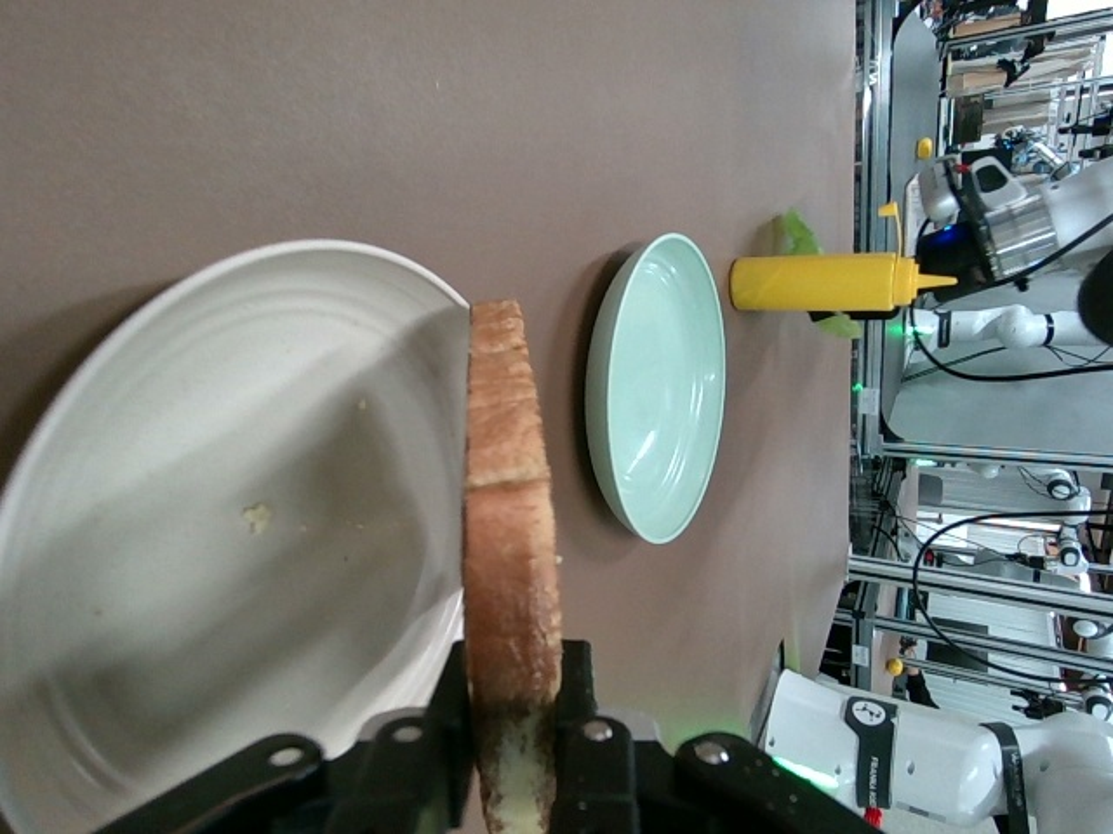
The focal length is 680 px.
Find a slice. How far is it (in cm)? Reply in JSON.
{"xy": [510, 556], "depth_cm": 12.4}
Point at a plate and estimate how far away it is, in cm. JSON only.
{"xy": [190, 574], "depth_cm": 18.7}
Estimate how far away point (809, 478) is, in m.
1.07
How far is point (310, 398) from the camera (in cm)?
22.4
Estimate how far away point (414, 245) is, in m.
0.28
